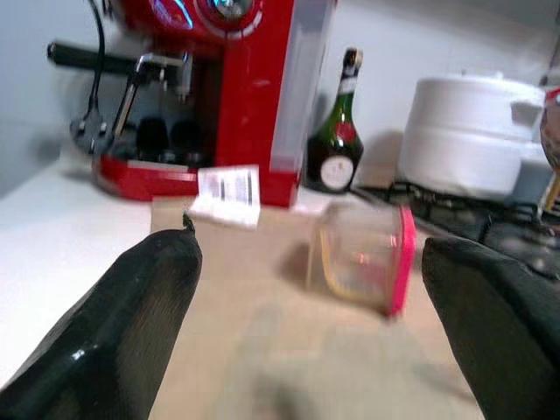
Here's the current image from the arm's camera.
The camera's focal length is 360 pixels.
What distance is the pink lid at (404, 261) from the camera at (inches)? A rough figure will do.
9 inches
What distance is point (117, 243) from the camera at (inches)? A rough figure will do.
11 inches
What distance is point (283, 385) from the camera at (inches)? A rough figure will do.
6 inches
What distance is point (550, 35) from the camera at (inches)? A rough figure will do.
34 inches
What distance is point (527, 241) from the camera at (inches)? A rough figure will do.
17 inches
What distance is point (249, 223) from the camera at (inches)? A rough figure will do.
15 inches
